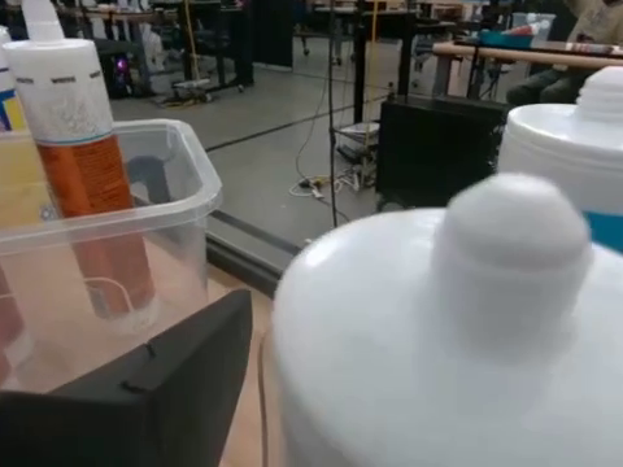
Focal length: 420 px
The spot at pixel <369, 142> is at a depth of two hundred eighty-three centimetres.
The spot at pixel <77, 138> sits twenty-six centimetres from the camera.
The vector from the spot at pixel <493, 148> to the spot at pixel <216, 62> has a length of three hundred sixty-six centimetres.
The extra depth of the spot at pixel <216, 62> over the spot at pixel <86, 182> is four hundred forty-seven centimetres.
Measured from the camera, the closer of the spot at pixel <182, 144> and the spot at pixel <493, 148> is the spot at pixel <182, 144>.
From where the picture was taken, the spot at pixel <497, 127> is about two hundred three centimetres away.
